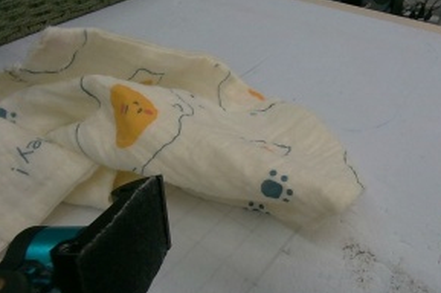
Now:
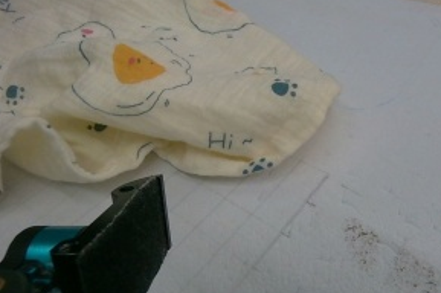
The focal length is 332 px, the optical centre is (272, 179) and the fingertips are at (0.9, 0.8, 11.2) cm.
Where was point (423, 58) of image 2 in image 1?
[417, 83]
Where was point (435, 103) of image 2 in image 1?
[429, 125]
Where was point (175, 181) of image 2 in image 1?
[177, 197]
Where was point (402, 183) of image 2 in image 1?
[397, 204]
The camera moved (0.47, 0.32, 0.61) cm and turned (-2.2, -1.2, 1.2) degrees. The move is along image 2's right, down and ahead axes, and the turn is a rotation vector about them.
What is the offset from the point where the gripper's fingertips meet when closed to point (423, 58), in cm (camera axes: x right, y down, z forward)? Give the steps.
Match in image 1: (417, 83)
Lens distortion: small
Corrected for the turn = (417, 83) rotated by (2.2, 1.2, -1.2) degrees = (425, 65)
Disparity in y = 65 - 58 = 7 px, too small to triangulate
Depth ≈ 27.2 cm
Right of the camera ≈ 12.5 cm
Down from the camera ≈ -10.0 cm
Offset = (right, down, depth) - fingertips = (12.5, -10.0, 27.2) - (0.9, 0.8, 11.2) = (11.6, -10.8, 16.0) cm
Is that point where the fingertips would close? no
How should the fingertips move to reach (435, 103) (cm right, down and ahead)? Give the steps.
Match in image 1: (429, 125)
Lens distortion: small
Corrected for the turn = (429, 125) rotated by (2.2, 1.2, -1.2) degrees = (437, 108)
Disparity in y = 108 - 103 = 5 px, too small to triangulate
Depth ≈ 23.4 cm
Right of the camera = (x - centre x) × depth / focal length = (435 - 272) × 23.4 / 332 = 11.5 cm
Down from the camera = (y - centre y) × depth / focal length = (103 - 179) × 23.4 / 332 = -5.4 cm
Offset = (right, down, depth) - fingertips = (11.5, -5.4, 23.4) - (0.9, 0.8, 11.2) = (10.6, -6.2, 12.2) cm
Is that point where the fingertips would close? no
